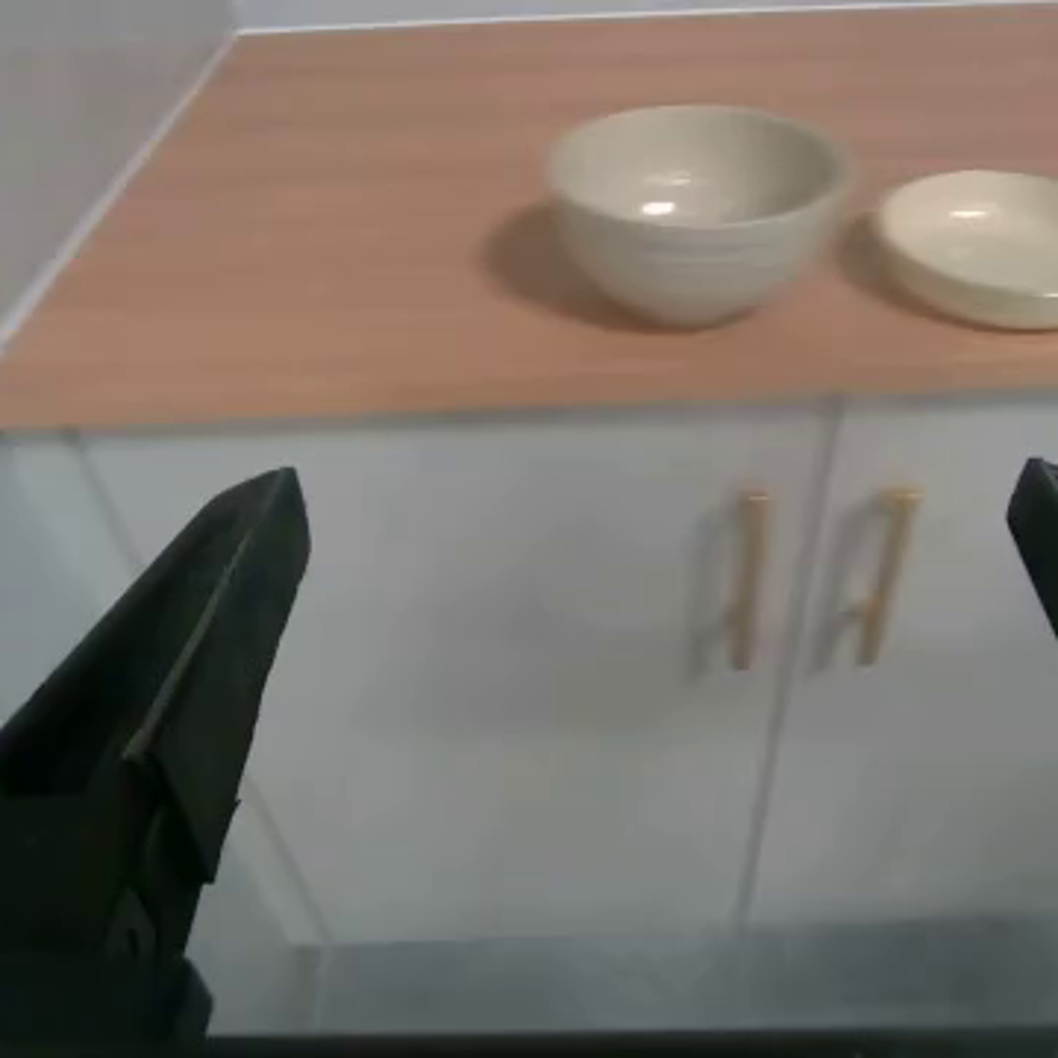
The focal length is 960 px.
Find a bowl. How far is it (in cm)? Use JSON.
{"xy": [697, 189], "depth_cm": 48.7}
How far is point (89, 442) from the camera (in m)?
0.448
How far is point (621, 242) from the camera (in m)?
0.401
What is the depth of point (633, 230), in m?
0.393
